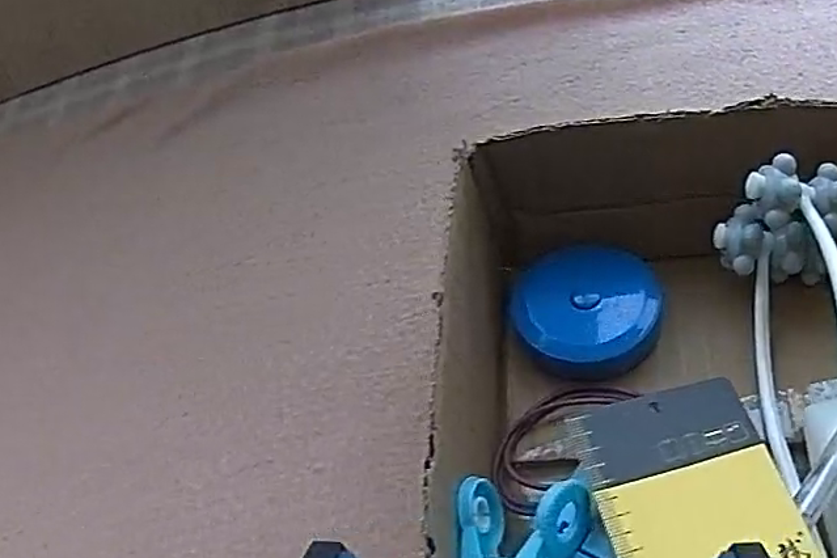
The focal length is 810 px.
**If an object at the centre and the blue round lid @ (x=583, y=309) were listed from right to left, would the blue round lid @ (x=583, y=309) be listed after or before the centre object?**
before

**If this image were split down the middle into two tiles, which tile would hold the blue round lid @ (x=583, y=309), left or right?**
right

